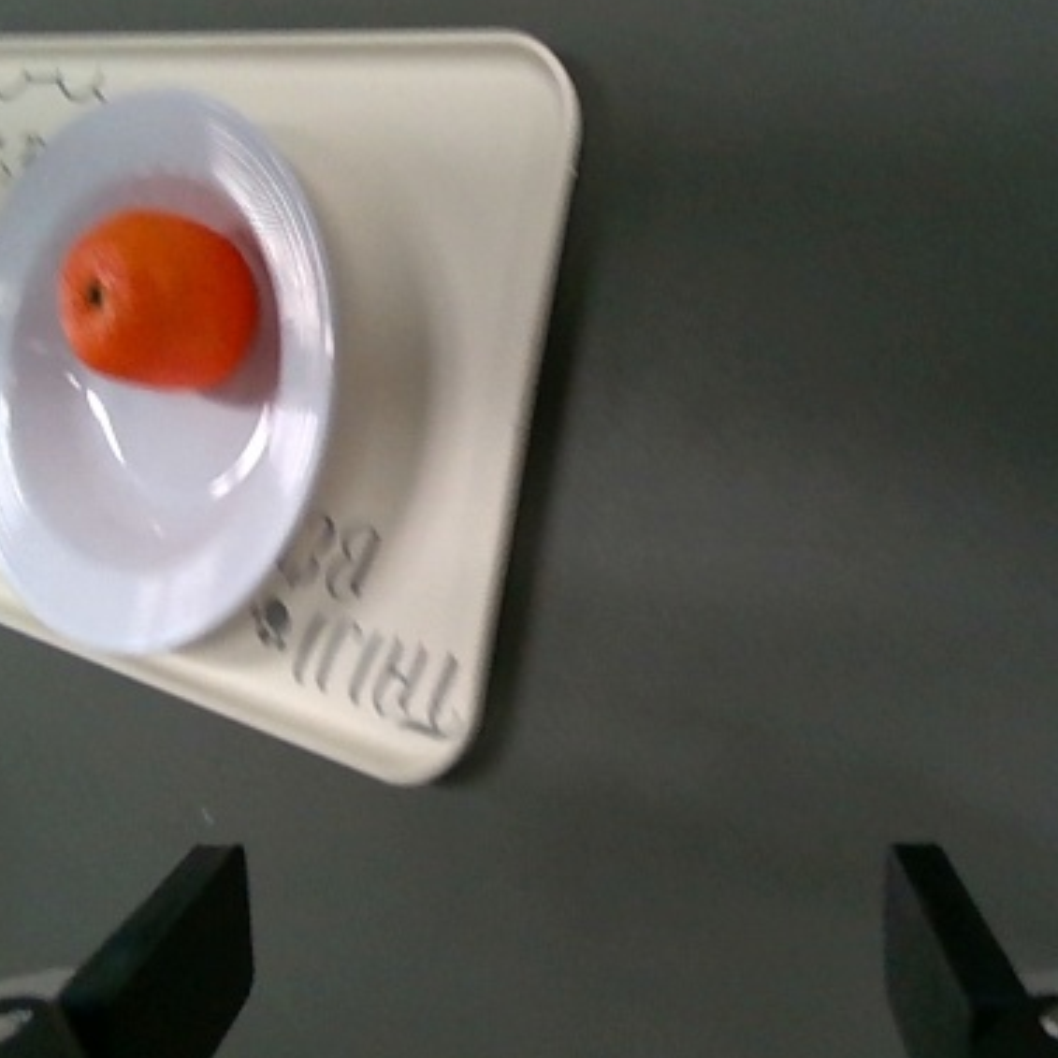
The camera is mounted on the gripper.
Find the orange. Give the pixel, then the depth in millimetres. Don't guess: give "unknown" if it isn't shown. column 155, row 298, 398 mm
